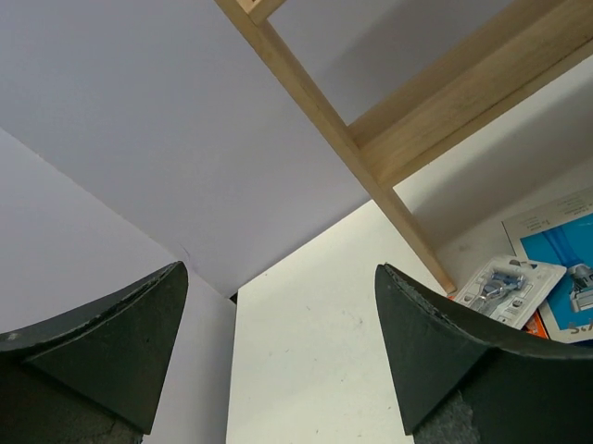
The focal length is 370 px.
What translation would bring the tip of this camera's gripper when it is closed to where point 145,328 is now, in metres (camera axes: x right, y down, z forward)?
(-0.039, 0.013, -0.043)

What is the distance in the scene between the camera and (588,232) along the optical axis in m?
0.402

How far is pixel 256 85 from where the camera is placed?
0.634 metres

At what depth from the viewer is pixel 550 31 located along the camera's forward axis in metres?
0.380

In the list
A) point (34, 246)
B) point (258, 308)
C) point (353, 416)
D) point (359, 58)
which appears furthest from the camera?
point (258, 308)

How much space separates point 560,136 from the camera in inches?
21.94

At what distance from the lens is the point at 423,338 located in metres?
0.093

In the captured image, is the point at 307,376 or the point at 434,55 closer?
the point at 307,376

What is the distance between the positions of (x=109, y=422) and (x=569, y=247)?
1.562 ft

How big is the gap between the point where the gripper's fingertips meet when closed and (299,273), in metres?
0.631

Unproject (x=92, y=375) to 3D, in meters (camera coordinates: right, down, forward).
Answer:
(-0.045, 0.033, 0.080)

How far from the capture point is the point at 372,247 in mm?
678

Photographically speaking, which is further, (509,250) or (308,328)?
(308,328)

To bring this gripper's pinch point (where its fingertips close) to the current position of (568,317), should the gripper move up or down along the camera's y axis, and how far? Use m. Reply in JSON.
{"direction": "down", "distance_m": 0.074}

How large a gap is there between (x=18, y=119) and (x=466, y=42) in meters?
0.737

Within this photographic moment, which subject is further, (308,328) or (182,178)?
(182,178)

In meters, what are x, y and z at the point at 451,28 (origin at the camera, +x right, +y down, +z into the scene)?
(0.265, -0.334, 0.607)

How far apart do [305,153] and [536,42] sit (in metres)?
0.410

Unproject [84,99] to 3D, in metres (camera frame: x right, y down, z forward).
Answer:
(-0.362, -0.220, 0.623)

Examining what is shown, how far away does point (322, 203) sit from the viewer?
30.88 inches

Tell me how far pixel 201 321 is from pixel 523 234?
623mm

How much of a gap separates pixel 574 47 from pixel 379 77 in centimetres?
34.3

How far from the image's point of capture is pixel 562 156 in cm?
52.9

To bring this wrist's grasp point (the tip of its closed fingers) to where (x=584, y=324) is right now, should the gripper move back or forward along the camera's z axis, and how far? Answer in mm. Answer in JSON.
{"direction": "forward", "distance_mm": 196}

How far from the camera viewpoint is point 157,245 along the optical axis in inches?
31.70

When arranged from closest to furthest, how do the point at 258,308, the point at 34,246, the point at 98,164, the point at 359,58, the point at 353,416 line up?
the point at 353,416
the point at 34,246
the point at 359,58
the point at 98,164
the point at 258,308

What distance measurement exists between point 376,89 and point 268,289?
467 millimetres
